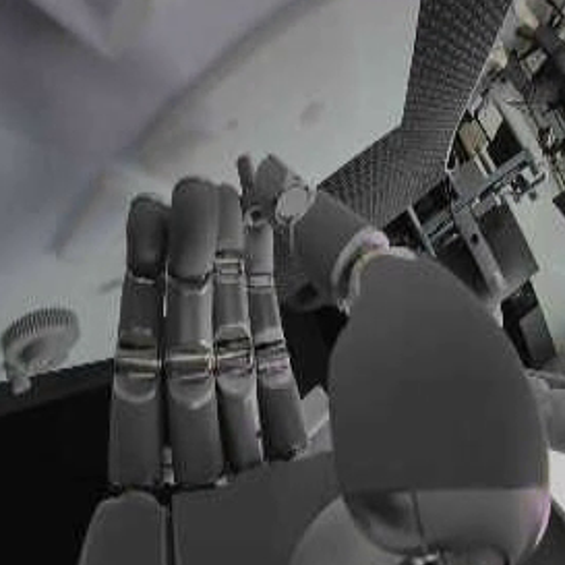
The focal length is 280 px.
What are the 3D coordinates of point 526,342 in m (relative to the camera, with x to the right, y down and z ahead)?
(3.007, 0.589, 2.551)

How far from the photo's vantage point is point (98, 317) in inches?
8.35

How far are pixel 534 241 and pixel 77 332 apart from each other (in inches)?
137.89

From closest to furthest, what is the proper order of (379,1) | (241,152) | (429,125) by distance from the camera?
(379,1)
(241,152)
(429,125)

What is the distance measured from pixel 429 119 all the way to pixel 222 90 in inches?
9.86

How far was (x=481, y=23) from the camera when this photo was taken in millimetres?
148

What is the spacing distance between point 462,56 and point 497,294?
111.5 centimetres

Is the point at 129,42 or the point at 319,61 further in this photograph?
the point at 319,61

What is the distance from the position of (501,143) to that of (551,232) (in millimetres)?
1977

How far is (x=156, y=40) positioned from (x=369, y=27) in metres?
0.106

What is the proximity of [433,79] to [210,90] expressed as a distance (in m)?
0.200

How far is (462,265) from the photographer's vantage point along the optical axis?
3.510 feet

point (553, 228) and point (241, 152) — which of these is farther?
point (553, 228)

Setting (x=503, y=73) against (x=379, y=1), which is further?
(x=503, y=73)

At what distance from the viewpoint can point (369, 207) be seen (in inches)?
16.88

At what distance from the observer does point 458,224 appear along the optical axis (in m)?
1.014

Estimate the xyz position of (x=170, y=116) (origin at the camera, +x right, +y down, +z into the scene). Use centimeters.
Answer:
(-5.1, -5.9, 11.2)

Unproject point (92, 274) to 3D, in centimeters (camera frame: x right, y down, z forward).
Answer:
(-12.8, -0.5, 16.3)

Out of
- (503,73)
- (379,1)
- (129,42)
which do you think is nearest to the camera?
(129,42)

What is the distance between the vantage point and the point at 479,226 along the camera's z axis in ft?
3.388

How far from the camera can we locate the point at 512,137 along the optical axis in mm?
948

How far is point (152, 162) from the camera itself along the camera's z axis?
12.7 centimetres

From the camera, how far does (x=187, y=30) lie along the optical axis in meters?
0.083
